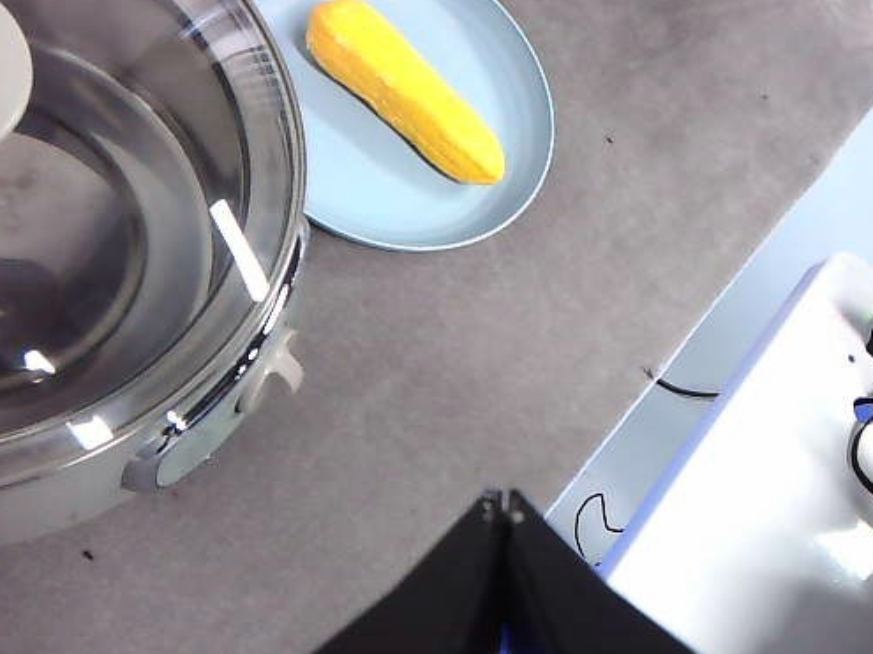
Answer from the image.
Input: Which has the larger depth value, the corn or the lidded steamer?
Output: corn
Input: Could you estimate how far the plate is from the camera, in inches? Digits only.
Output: 19.4
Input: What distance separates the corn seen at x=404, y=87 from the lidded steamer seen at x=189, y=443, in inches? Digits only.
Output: 9.5
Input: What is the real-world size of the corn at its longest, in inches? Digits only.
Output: 5.3
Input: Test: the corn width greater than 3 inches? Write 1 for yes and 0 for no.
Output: 0
